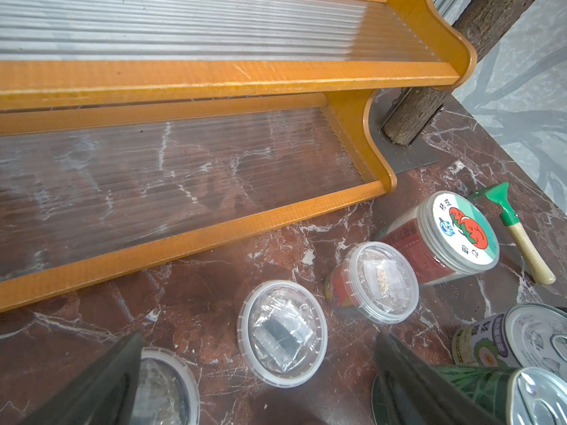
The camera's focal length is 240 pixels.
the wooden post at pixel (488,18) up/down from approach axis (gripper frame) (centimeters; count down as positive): -15.1
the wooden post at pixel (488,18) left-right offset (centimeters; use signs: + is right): 27.0
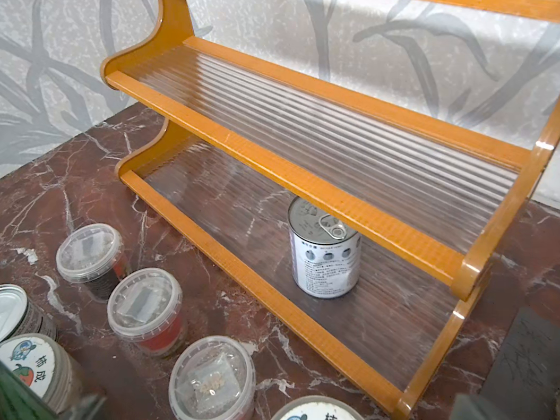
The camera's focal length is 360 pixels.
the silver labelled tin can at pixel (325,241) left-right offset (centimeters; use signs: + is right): 3.9
